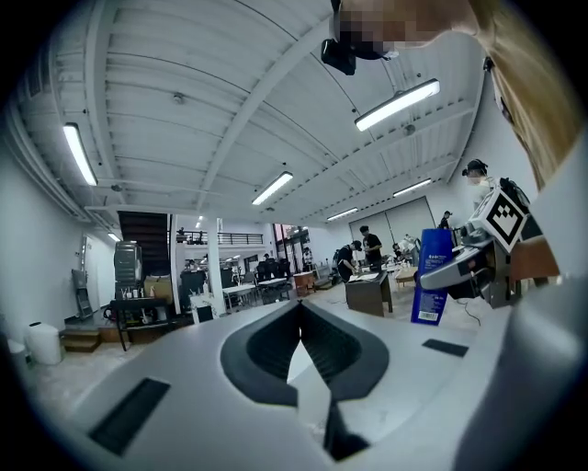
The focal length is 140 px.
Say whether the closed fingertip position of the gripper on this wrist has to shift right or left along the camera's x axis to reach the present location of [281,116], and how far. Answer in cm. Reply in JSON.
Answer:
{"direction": "left", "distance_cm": 18.8}

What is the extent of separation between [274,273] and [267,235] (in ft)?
5.67

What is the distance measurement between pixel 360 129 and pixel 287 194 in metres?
2.29

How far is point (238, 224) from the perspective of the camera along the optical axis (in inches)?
217.72

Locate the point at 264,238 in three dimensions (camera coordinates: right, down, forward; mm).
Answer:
(-1323, 219, 5679)

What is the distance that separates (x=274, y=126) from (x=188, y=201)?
2.56 meters

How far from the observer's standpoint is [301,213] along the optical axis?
4561 mm

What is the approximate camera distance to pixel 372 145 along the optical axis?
78.13 inches

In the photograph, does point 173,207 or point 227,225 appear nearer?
point 173,207

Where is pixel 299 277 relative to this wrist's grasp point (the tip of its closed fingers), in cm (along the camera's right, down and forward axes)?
(9.4, 141.3, 440.1)

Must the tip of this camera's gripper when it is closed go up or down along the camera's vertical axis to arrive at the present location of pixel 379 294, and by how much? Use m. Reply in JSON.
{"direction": "down", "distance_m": 0.701}

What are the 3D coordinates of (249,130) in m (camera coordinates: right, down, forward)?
(-0.612, -1.360, 1.533)

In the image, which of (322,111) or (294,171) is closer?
(322,111)

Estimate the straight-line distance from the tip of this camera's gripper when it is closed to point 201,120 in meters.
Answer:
2.10

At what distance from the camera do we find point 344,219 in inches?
193.28

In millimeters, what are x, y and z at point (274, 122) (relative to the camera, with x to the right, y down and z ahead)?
(-280, -1428, 1505)

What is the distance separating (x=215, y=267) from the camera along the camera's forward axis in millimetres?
2878

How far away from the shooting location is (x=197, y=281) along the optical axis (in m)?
2.70

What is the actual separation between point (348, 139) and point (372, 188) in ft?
7.33

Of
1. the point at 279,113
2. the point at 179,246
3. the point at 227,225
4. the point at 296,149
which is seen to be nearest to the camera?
the point at 279,113

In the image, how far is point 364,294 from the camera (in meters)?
1.61

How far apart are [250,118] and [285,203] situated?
2.49m

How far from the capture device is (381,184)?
11.430 feet

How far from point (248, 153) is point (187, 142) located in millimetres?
898

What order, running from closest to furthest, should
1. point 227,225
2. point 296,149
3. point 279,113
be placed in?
point 279,113
point 296,149
point 227,225

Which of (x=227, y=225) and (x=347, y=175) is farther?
(x=227, y=225)

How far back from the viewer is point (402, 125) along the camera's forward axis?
156.6 centimetres
